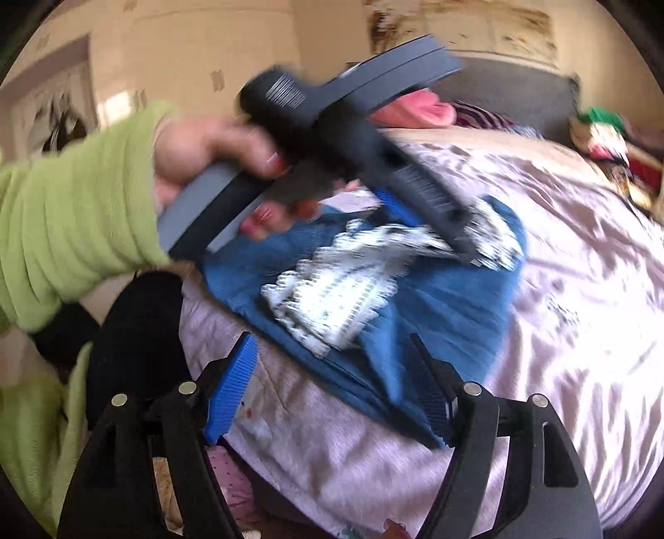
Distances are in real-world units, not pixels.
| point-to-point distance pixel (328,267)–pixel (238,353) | 10.1 centimeters |
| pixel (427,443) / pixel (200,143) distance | 20.2 centimeters |
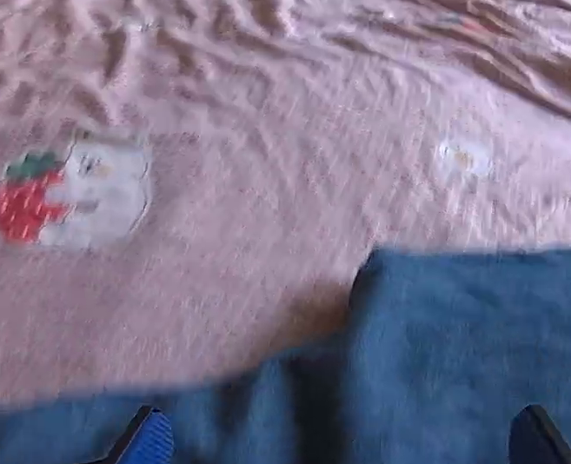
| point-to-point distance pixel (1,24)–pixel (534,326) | 46.0 centimeters |
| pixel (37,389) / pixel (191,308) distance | 6.9 centimeters |
